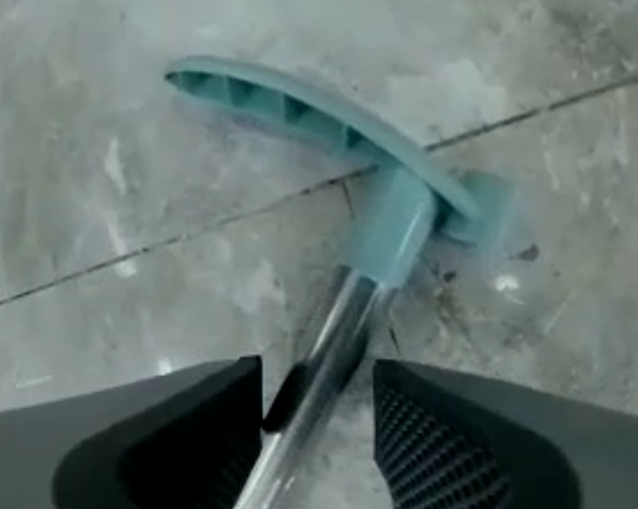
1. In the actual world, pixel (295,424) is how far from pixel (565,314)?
Estimated: 9.3 centimetres.
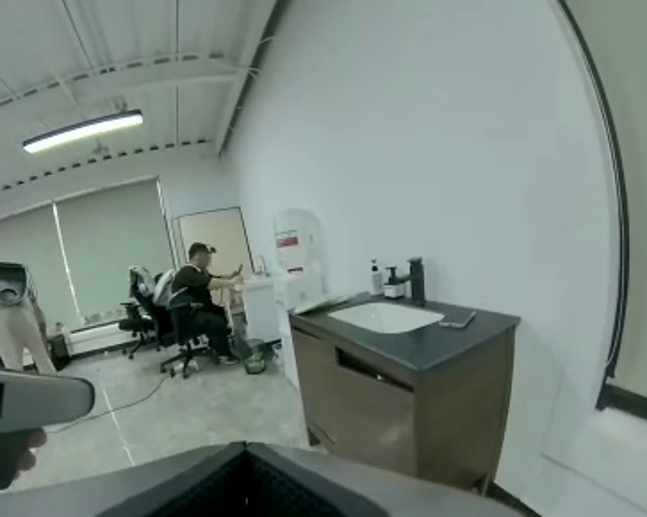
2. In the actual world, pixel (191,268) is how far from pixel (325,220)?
Estimated: 146.9 centimetres.
